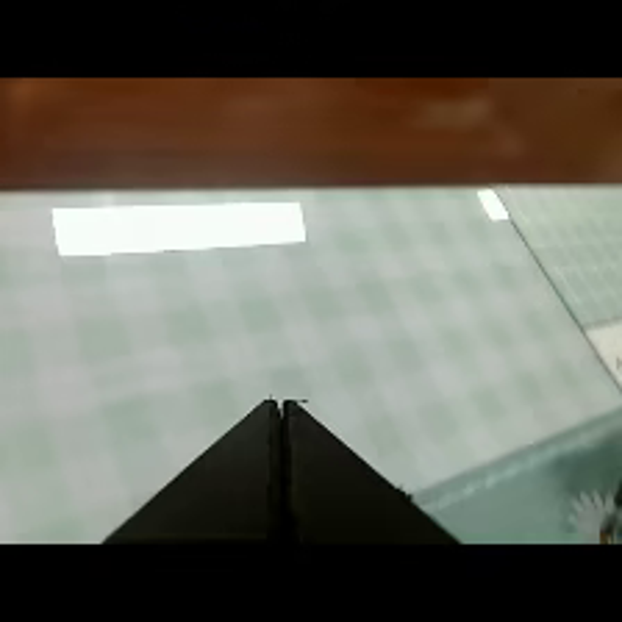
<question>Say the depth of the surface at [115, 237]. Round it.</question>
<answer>23 inches.</answer>
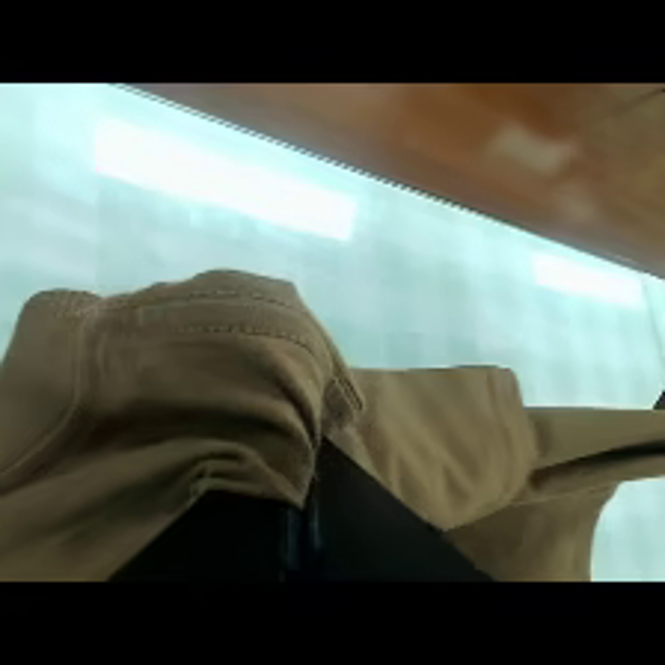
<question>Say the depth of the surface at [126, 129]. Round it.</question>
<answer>17 inches.</answer>
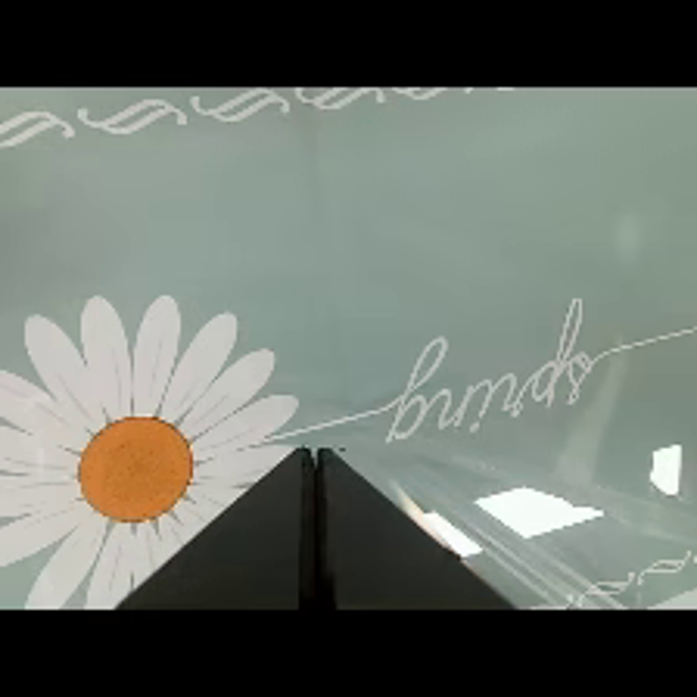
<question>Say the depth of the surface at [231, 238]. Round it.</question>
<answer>10 inches.</answer>
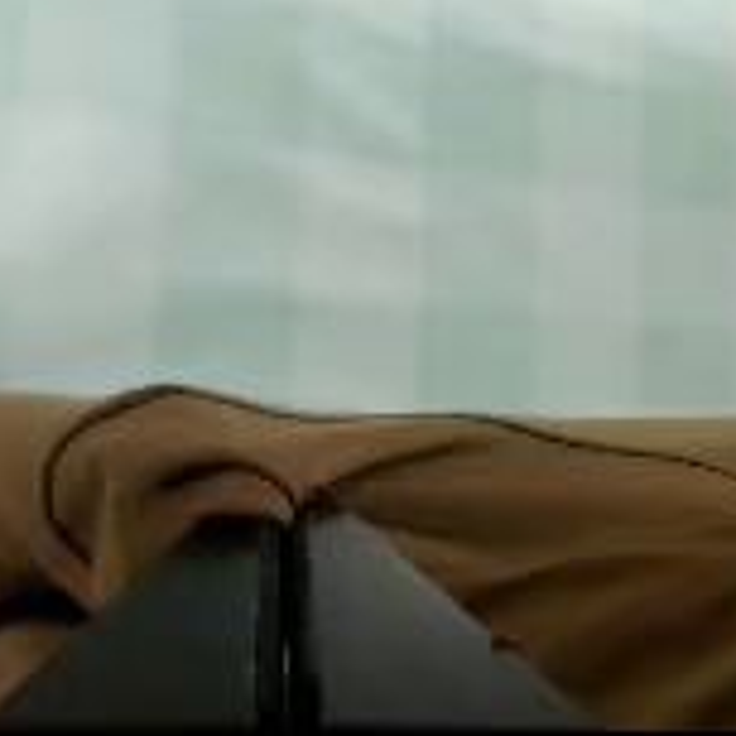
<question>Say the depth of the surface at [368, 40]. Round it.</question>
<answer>13 inches.</answer>
